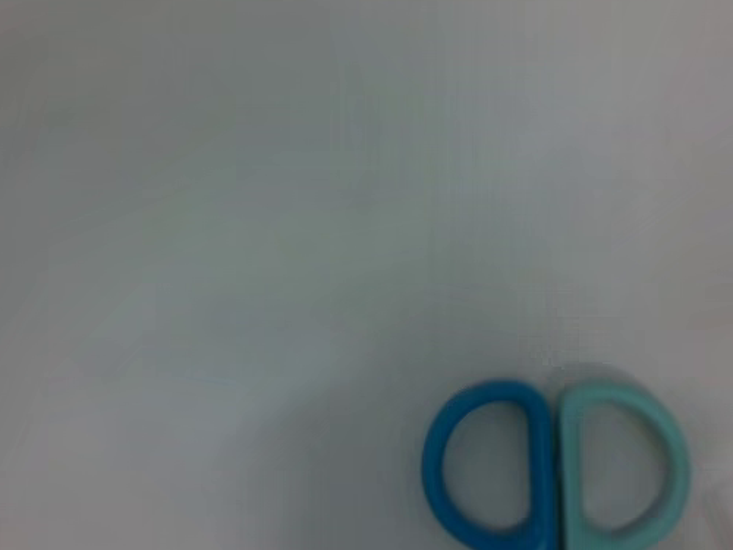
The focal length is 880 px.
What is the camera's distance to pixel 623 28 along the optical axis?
0.192 meters

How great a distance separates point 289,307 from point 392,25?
2.56 inches

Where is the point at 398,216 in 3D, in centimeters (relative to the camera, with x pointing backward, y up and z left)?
(-18.9, 1.3, -0.7)

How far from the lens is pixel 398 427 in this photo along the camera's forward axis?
186 mm

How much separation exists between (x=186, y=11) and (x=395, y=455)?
4.17 inches

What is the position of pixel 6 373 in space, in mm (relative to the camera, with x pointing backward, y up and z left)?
(-188, -21, 77)

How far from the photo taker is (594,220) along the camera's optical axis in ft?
0.618

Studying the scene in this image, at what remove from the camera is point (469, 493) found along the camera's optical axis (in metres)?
0.185

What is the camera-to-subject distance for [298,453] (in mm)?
186

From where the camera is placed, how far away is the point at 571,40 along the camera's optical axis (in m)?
0.192

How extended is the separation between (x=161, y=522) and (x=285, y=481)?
0.027 m

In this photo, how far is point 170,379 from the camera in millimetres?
188

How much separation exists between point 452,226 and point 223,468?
7.0cm

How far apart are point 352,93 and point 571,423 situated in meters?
0.083

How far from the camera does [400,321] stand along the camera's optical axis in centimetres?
18.8

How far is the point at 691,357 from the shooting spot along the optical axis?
0.186 metres

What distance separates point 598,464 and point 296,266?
74mm

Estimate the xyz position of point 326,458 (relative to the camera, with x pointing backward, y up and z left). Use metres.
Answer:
(-0.186, -0.038, 0.008)
